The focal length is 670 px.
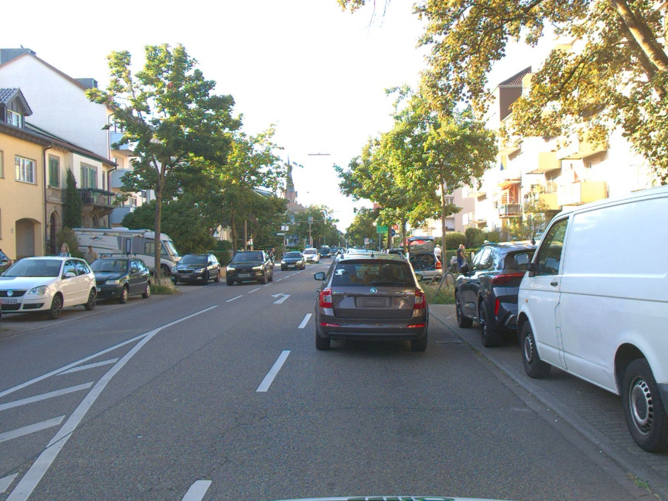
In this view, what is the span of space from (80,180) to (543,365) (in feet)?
140

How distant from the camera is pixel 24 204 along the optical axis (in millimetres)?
38887

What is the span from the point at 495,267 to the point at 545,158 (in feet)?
122

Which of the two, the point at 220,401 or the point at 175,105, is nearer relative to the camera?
the point at 220,401

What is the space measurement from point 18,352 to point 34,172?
3212cm

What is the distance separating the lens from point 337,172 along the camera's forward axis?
2081 inches

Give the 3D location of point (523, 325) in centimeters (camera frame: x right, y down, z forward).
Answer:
(239, 90, 842)

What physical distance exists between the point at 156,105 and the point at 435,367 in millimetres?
21254

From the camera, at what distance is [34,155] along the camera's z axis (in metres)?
40.3

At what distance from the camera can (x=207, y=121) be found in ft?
82.3

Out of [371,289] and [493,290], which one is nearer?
[371,289]

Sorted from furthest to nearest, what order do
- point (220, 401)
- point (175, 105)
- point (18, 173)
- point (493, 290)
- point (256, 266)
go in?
point (18, 173)
point (256, 266)
point (175, 105)
point (493, 290)
point (220, 401)

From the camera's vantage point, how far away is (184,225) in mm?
48127

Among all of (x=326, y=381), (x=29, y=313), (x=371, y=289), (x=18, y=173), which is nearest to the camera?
(x=326, y=381)

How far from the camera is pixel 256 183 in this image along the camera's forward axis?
4694cm

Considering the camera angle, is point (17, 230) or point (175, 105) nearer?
point (175, 105)

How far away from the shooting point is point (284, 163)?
140 ft

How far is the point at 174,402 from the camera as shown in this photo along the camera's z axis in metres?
6.98

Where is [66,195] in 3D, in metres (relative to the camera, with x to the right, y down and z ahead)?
(-17.33, -3.39, 44.59)

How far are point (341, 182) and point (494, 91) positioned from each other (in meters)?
39.5

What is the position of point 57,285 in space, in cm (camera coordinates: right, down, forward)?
(-682, 83, 1701)

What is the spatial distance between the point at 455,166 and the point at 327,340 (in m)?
11.6

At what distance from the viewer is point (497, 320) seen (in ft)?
33.0
